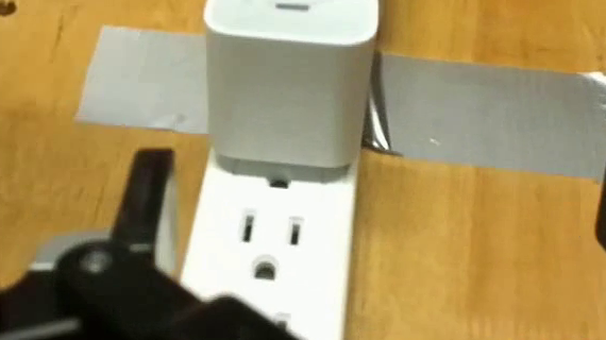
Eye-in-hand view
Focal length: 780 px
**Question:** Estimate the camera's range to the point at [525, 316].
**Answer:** 231 millimetres

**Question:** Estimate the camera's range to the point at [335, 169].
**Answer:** 225 millimetres

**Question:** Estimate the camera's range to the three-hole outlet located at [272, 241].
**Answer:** 214 millimetres

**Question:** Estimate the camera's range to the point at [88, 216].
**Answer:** 246 millimetres

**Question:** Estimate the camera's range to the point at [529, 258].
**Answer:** 243 millimetres

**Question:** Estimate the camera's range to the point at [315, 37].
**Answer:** 188 millimetres

